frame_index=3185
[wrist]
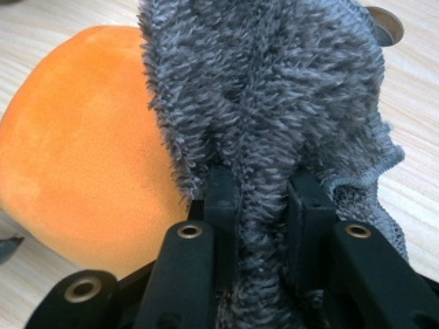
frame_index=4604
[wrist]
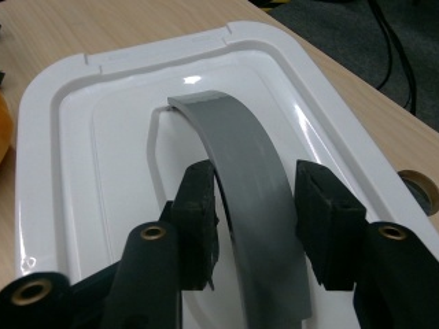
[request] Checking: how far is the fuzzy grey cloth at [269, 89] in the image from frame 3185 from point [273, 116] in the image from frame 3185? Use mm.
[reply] 7mm
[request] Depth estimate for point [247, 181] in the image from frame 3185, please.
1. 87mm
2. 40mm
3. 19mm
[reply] 1
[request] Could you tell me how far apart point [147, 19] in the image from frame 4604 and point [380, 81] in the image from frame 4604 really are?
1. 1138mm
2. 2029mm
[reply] 1
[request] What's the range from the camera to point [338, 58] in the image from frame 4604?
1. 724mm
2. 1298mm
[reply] 2
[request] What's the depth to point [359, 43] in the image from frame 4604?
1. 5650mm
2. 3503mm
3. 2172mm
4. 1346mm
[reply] 4
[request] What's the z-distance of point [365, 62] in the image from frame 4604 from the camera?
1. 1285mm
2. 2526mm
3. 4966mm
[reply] 1
